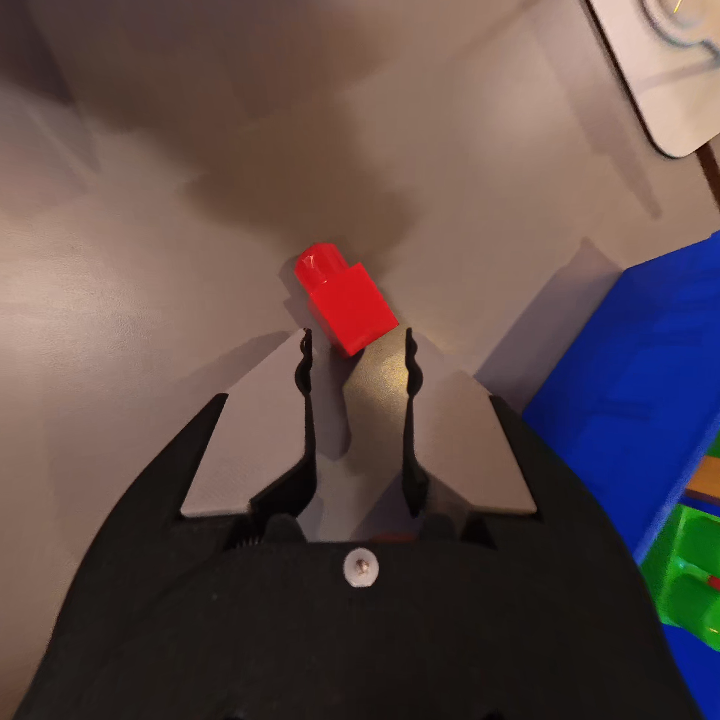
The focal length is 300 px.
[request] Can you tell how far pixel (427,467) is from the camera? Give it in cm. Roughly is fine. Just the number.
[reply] 7
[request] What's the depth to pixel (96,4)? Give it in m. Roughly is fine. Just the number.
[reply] 0.15
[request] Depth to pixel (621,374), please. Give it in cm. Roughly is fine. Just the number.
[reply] 16
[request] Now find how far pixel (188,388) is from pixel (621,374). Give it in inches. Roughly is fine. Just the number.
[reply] 9
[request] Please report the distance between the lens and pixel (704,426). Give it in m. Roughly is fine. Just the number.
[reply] 0.11
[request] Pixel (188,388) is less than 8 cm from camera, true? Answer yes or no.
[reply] no
